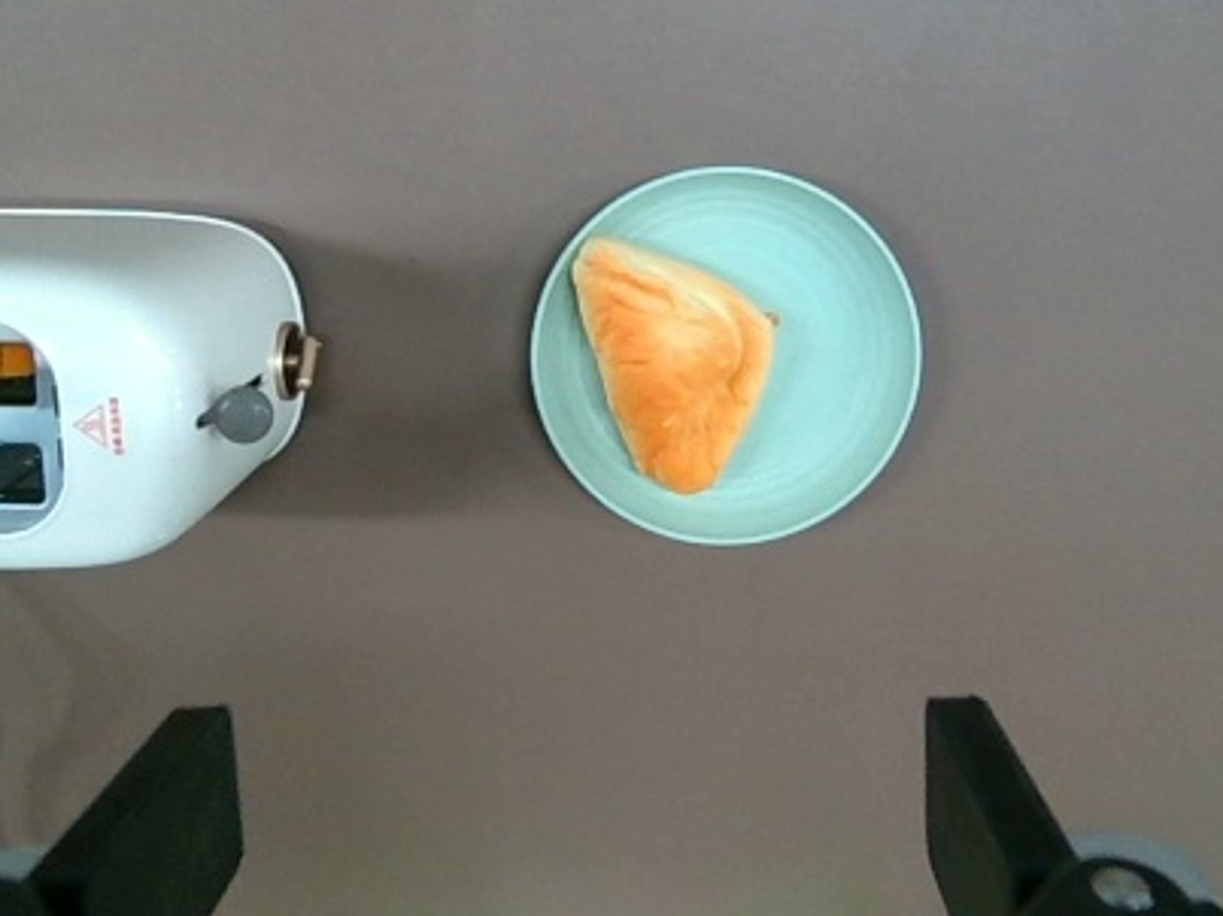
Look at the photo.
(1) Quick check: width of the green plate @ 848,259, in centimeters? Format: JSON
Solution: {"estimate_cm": 20.0}
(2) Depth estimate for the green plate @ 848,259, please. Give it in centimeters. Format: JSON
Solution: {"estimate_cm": 59.5}
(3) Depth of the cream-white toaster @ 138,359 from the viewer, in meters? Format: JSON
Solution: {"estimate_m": 0.458}
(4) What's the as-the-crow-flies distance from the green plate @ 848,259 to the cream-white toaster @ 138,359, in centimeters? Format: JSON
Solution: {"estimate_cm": 33.3}
